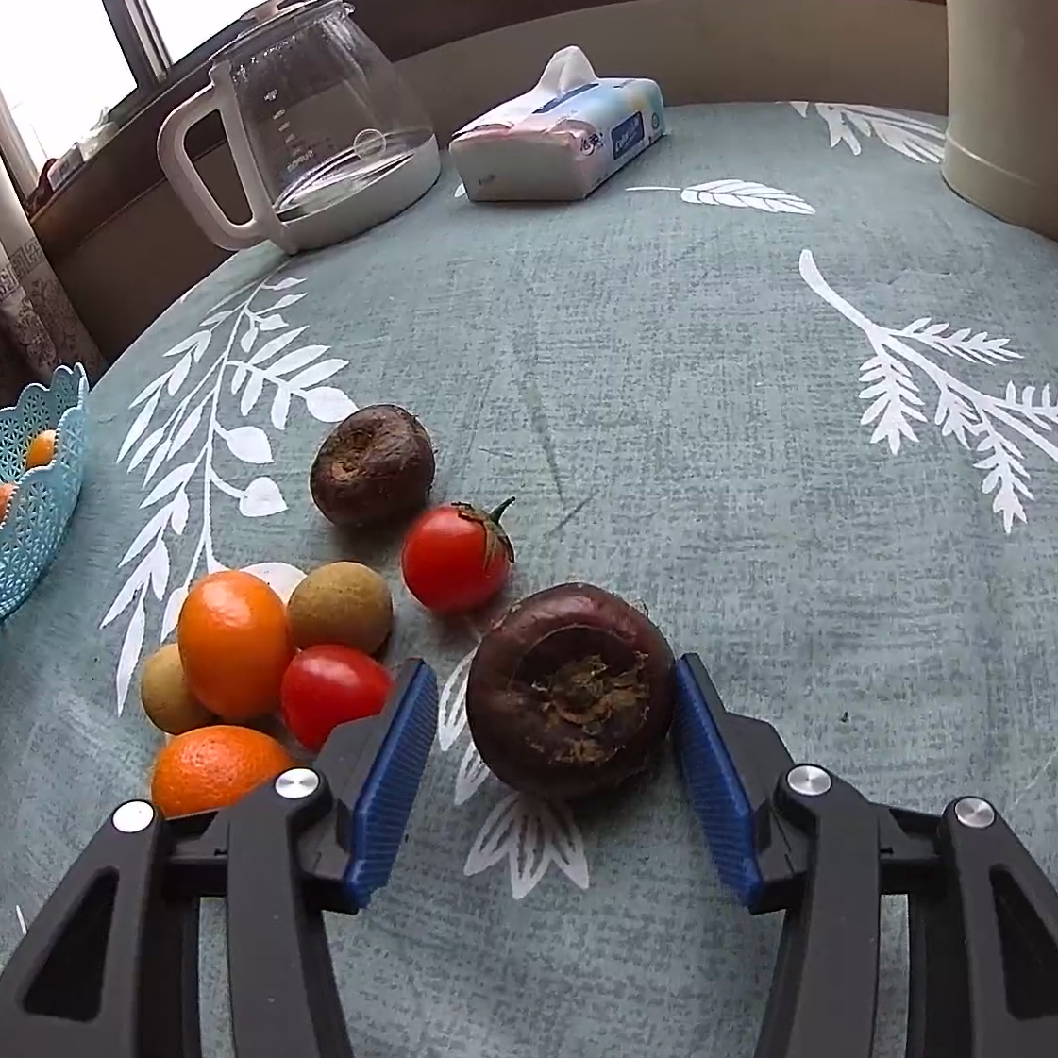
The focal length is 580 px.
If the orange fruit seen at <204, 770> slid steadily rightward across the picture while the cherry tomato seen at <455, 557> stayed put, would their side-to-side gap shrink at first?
yes
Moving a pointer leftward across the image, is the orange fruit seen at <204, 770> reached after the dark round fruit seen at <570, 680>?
yes
